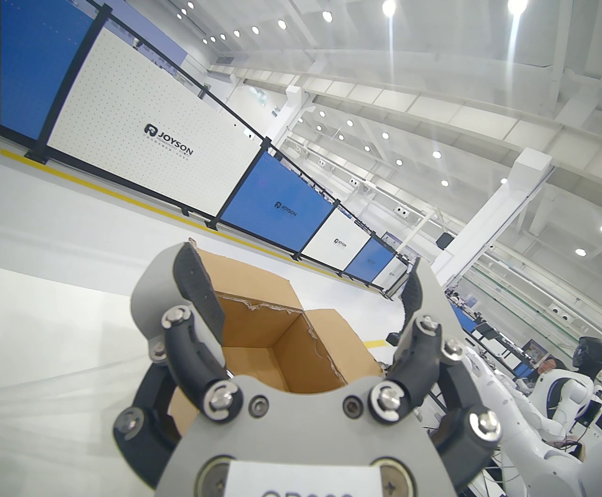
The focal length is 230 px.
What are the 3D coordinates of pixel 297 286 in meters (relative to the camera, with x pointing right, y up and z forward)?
(-0.120, -0.471, 2.818)

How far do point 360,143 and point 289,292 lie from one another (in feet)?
38.23

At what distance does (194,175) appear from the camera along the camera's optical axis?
2168 mm

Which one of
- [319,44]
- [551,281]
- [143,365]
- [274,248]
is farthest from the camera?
[319,44]

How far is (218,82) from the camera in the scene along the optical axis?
1023.5cm

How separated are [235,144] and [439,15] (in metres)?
8.04

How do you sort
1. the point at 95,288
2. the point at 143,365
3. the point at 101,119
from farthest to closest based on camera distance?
the point at 101,119 → the point at 95,288 → the point at 143,365

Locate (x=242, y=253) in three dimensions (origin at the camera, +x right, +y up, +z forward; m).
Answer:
(-0.726, -0.058, 2.553)

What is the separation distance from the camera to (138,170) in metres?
1.90

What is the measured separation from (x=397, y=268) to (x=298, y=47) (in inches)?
418.08

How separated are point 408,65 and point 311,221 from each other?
8583 mm

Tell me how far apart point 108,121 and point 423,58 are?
9848 millimetres

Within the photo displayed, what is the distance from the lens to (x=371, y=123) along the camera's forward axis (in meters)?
9.71

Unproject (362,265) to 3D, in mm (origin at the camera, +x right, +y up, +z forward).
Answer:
(1232, -371, 4949)

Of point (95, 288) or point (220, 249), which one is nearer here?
point (95, 288)

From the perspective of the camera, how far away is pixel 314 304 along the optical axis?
274.0cm

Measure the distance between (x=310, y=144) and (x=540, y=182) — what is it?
9.22 metres

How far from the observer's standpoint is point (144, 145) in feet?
5.96

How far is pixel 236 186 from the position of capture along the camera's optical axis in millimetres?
2460

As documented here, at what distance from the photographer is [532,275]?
7.89 metres

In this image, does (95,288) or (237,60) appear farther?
(237,60)

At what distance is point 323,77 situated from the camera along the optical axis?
34.007ft
